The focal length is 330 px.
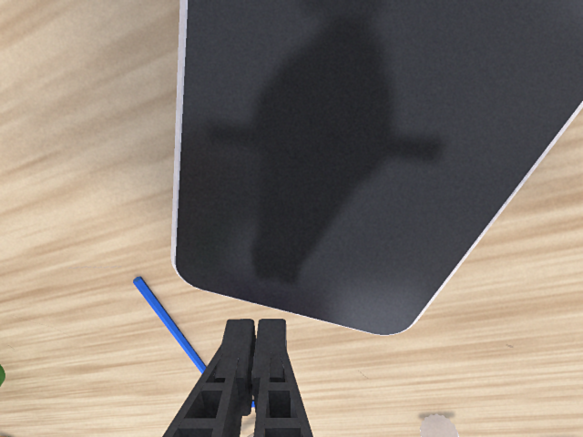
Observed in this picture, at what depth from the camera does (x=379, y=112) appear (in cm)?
6.2

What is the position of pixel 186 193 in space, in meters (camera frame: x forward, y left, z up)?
(0.078, 0.025, 0.006)

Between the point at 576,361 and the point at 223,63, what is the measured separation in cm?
13.9

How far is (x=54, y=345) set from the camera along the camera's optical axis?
143 mm

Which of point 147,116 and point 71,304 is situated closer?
point 147,116

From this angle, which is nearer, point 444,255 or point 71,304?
point 444,255

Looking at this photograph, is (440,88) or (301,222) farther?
(301,222)

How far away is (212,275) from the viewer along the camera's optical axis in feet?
0.307

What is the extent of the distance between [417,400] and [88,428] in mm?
186

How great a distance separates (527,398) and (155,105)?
16.0cm

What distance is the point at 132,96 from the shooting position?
0.075 meters

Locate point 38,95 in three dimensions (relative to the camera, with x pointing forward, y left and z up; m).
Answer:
(0.077, 0.059, 0.029)

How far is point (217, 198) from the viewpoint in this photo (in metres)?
0.078

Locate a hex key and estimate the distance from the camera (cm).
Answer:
(169,323), 12.0 cm

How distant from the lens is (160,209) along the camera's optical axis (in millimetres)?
93

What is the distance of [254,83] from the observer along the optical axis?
62mm

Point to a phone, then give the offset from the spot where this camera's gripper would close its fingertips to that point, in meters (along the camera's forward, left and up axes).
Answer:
(359,144), offset (-0.020, -0.022, 0.046)

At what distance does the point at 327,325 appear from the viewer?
0.372ft
